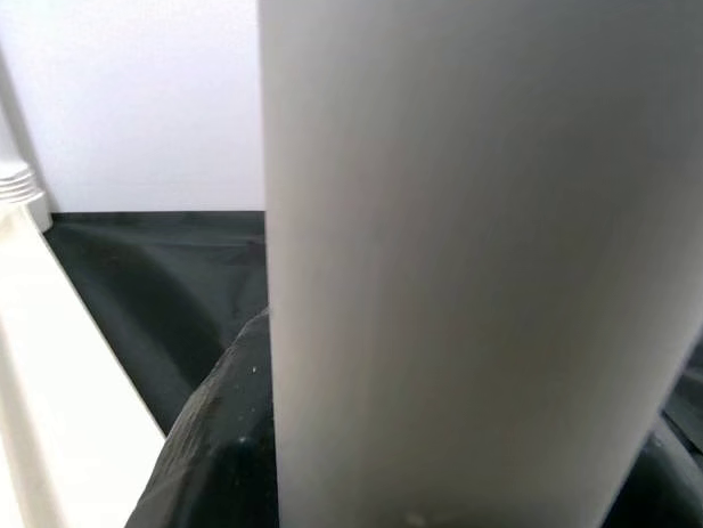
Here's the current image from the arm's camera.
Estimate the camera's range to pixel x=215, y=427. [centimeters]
6.2 centimeters
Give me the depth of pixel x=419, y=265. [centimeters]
5.3 centimeters
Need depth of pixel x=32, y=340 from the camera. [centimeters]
32.5 centimeters
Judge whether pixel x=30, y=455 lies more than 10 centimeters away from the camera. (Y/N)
Y
